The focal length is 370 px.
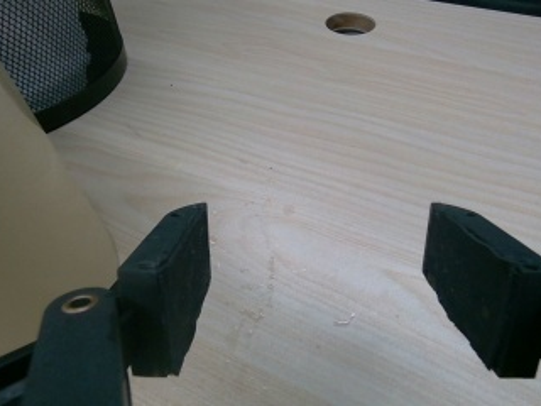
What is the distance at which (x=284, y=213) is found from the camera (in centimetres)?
21.7

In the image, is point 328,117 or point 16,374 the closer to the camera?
point 16,374

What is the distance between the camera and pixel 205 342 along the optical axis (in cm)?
17.1

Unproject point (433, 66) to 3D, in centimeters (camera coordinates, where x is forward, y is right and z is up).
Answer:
(30.8, 14.0, 11.7)

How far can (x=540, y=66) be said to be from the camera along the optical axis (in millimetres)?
301

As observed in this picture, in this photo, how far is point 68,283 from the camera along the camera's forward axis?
0.487ft

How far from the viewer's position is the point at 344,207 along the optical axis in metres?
0.22

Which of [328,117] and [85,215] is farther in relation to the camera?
[328,117]

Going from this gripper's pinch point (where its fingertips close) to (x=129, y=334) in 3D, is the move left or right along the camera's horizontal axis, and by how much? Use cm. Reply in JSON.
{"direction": "left", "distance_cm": 3.9}

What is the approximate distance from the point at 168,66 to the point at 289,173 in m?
0.17

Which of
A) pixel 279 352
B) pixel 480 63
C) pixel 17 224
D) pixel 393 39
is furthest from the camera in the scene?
pixel 393 39

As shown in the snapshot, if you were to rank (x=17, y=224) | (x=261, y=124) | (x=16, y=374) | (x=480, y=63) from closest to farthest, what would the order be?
1. (x=16, y=374)
2. (x=17, y=224)
3. (x=261, y=124)
4. (x=480, y=63)

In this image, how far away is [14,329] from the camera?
103 millimetres

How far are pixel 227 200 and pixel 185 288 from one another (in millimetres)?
146

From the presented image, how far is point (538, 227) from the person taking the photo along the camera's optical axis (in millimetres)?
201

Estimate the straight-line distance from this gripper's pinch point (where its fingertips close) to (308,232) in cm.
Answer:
9.6

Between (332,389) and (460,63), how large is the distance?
0.29 meters

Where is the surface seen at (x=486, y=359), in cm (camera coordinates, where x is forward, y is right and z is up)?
(7.3, 4.4, -3.2)

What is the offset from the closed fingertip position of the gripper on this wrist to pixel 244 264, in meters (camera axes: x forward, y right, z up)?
(0.084, -0.027, -0.026)

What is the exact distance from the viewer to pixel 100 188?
237mm

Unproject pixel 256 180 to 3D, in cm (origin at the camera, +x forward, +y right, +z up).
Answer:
(23.5, -0.9, 1.5)

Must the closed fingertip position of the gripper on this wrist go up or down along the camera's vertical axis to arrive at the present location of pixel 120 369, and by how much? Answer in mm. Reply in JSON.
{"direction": "down", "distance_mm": 17}

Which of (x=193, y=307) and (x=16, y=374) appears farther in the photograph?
(x=193, y=307)

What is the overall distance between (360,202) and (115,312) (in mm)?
176

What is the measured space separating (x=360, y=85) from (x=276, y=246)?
0.546 feet

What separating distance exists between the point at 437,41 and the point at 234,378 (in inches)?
13.12

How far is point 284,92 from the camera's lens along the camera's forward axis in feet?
0.96
